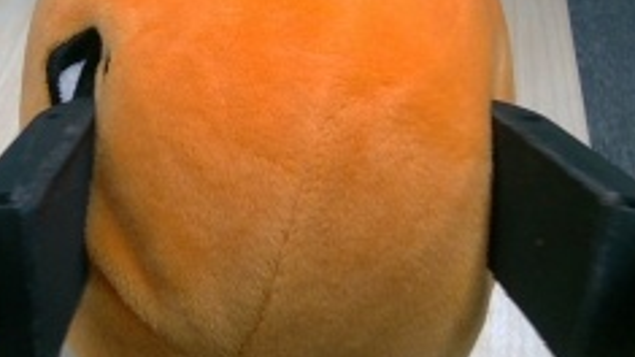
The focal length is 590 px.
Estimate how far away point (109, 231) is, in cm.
8.4
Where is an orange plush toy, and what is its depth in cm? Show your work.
Location: (268, 1)
Opposite edges: (98, 125), (487, 125)
Size in the image = 487 - 98 = 389 px
Real size: about 5.7 cm
Distance from the camera = focal length * real size / size in the image = 590 * 5.7 / 389 = 8.6 cm
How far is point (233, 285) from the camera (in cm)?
7.6
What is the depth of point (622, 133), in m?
0.992
